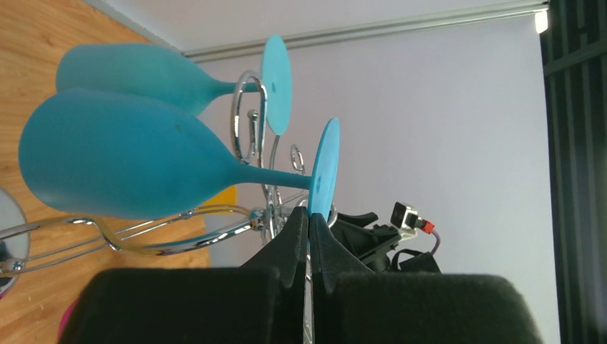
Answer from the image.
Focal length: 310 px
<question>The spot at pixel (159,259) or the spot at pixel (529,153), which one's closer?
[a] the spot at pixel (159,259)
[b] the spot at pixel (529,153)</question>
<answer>[a] the spot at pixel (159,259)</answer>
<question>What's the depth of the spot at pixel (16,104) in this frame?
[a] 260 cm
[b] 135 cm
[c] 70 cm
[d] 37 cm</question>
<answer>[d] 37 cm</answer>
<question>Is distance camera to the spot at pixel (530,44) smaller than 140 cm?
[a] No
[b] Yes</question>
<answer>[b] Yes</answer>
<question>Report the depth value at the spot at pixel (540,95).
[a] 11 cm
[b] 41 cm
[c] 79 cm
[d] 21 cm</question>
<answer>[c] 79 cm</answer>
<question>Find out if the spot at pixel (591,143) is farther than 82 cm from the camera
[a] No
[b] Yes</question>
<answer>[b] Yes</answer>
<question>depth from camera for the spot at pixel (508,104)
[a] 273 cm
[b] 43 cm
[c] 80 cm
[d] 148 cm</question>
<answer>[c] 80 cm</answer>
